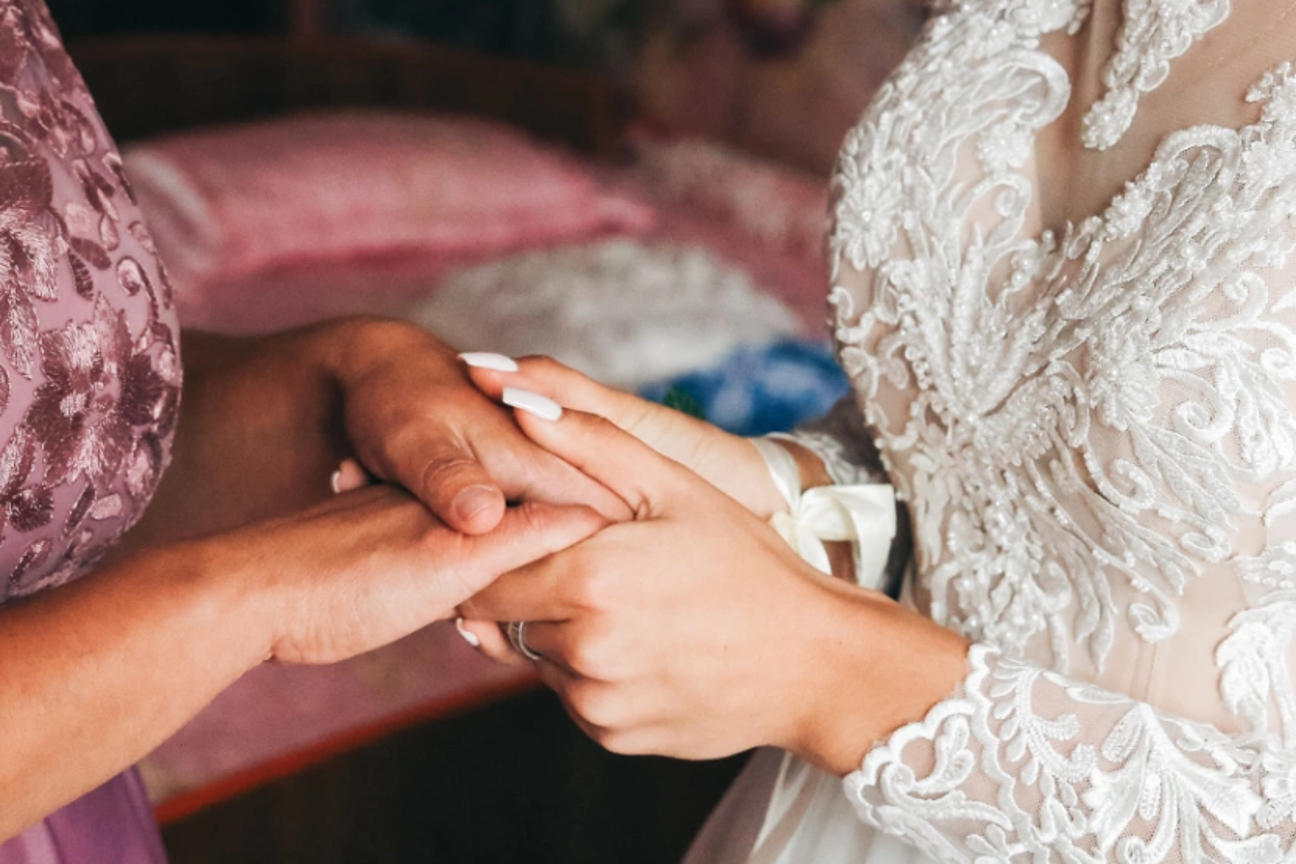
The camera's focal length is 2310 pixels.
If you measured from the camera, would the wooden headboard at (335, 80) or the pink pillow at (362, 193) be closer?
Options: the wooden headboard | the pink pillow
the pink pillow
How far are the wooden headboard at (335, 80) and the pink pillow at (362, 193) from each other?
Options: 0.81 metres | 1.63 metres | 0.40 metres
0.40 metres
